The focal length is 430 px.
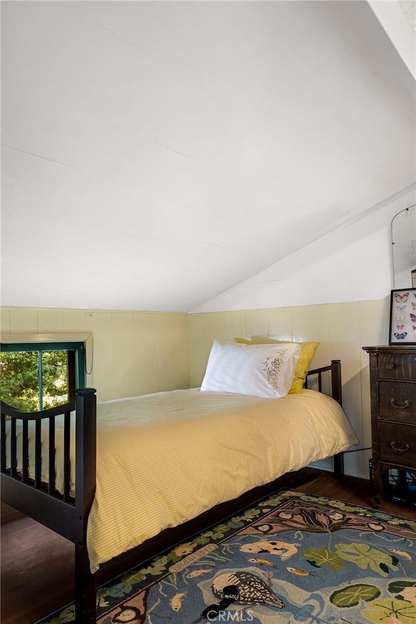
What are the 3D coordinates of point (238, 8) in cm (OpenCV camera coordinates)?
(9, -91, 128)

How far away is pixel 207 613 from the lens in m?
1.55

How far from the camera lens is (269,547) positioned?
202cm

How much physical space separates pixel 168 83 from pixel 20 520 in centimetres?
241

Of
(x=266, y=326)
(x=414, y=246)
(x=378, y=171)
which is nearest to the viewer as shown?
(x=378, y=171)

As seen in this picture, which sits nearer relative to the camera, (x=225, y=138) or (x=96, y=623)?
(x=96, y=623)

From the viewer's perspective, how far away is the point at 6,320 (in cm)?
272

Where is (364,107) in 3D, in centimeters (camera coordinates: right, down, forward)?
(65, -85, 179)

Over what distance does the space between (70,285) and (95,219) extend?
2.45 ft

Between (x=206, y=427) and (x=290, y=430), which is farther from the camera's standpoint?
(x=290, y=430)

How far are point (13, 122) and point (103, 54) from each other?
0.38 m

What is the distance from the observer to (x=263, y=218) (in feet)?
8.39

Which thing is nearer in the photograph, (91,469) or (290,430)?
(91,469)

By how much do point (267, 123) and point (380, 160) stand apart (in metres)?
0.79

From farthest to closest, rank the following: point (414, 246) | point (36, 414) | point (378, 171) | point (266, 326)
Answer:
point (266, 326), point (414, 246), point (378, 171), point (36, 414)

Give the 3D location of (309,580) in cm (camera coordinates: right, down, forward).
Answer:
(41, 109, 174)

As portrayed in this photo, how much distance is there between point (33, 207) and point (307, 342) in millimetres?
2092

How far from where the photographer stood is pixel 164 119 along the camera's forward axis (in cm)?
162

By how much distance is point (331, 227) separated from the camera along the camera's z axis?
115 inches

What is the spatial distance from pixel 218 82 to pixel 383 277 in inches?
74.4

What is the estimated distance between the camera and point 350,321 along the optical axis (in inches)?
121

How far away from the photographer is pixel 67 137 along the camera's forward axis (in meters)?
1.56

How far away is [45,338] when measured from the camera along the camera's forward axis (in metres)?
2.93
